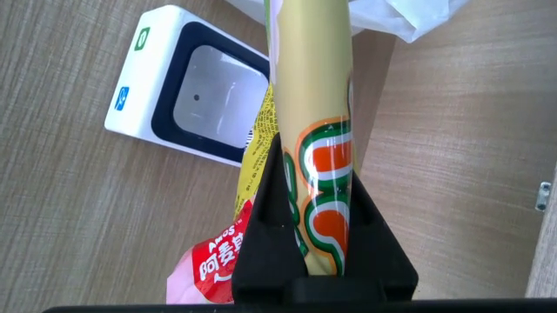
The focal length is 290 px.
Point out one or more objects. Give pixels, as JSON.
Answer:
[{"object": "snack packet", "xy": [318, 130]}]

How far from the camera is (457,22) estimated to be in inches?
13.18

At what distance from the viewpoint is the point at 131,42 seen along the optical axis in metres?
0.241

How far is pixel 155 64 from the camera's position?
21.4 centimetres

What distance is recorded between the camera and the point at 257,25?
1.001 ft

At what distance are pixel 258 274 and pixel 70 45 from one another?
240 mm

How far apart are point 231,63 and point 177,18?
0.055m

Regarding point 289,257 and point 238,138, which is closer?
point 289,257

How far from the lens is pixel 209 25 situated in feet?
0.743

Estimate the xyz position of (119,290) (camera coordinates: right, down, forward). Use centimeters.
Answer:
(-15.2, 12.9, 27.0)

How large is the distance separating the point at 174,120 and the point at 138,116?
27 millimetres

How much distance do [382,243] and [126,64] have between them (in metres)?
0.246

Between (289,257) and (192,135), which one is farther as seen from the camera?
(192,135)

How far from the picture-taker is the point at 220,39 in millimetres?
235

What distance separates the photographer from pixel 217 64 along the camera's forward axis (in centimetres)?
24.3

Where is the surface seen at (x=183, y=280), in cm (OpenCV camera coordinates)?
(-4.2, 5.5, 12.4)

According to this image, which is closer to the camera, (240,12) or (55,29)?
(55,29)

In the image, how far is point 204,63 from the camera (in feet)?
0.776
